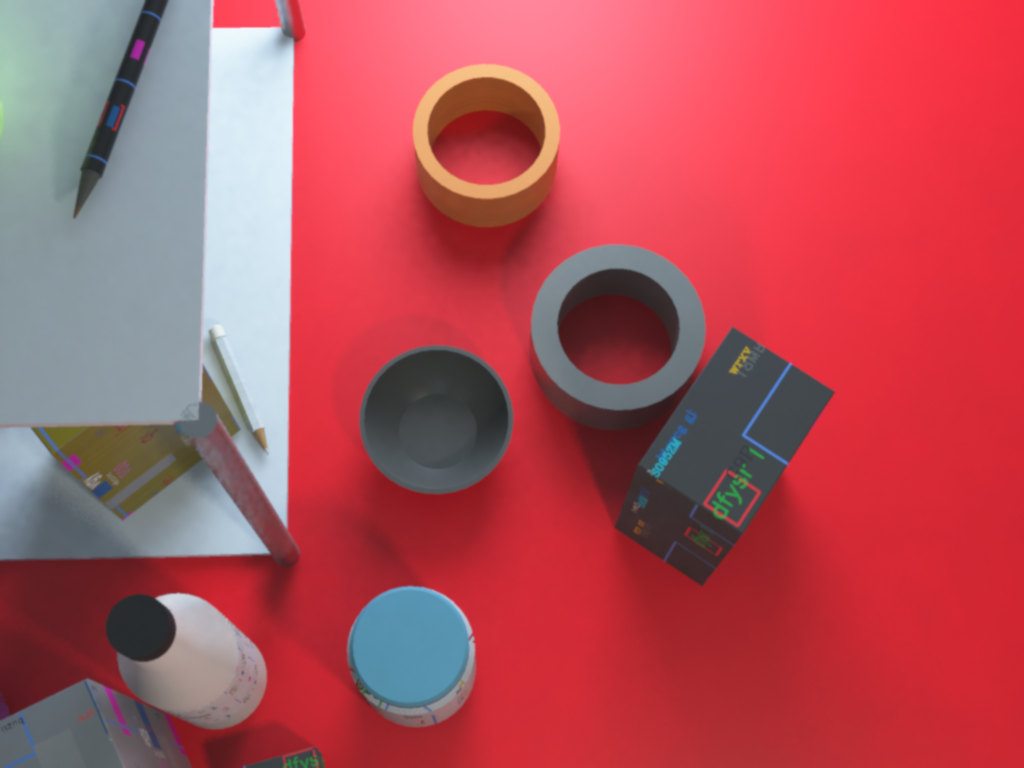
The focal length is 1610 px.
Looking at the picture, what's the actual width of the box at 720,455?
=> 0.064 m
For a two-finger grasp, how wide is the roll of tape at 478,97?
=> 0.092 m
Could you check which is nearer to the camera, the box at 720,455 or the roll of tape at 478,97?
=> the box
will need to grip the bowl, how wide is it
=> 0.094 m
